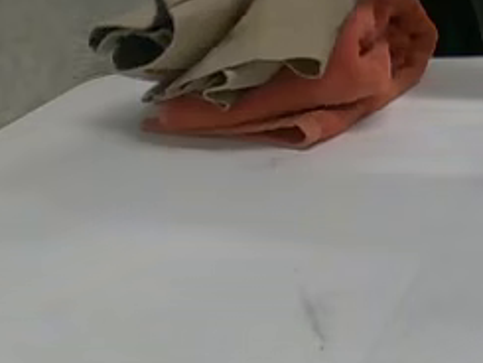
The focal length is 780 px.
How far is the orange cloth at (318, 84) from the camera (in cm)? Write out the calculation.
Actual span ≈ 19.8 cm
Opposite edges: (214, 137), (432, 26)
Span in the image = √((432 - 214)² + (137 - 26)²) = 245 px
Depth = focal length · actual span / span in the image = 780 · 19.8 / 245 = 63.0 cm
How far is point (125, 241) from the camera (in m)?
0.538
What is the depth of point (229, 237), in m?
0.505
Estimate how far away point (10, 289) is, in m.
0.514
